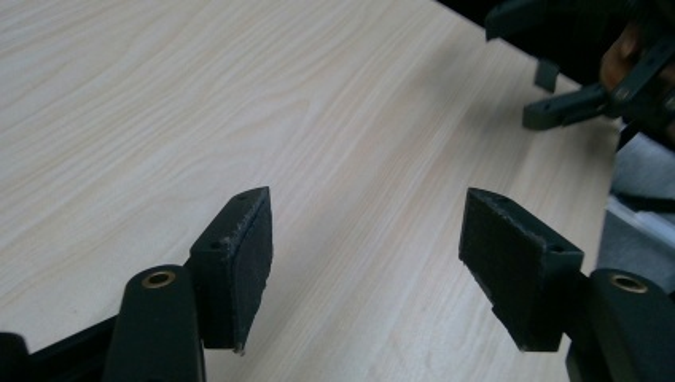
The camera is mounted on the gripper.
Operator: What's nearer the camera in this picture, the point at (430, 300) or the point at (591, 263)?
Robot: The point at (430, 300)
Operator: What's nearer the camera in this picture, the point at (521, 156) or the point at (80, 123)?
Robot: The point at (80, 123)
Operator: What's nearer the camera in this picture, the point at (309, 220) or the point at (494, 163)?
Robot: The point at (309, 220)
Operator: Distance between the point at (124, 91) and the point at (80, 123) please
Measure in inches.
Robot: 1.4 inches
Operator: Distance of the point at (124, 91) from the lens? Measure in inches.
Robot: 9.1 inches
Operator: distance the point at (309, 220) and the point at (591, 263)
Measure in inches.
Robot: 7.9 inches
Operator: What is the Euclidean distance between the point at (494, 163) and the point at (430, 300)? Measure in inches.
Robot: 5.0 inches
